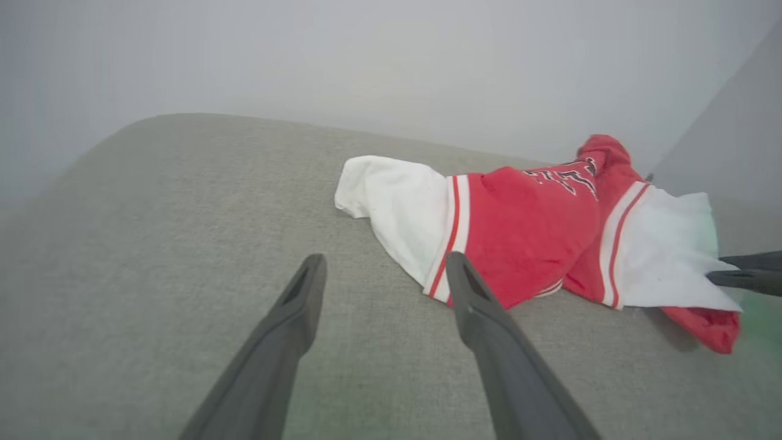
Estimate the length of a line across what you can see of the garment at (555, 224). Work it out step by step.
True span ≈ 32.7 cm
Opposite edges: (338, 185), (716, 253)
Apparent span = √((716 − 338)² + (253 − 185)²) = 384 px
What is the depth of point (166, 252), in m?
0.223
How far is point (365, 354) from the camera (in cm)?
18.6
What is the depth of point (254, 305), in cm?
20.0
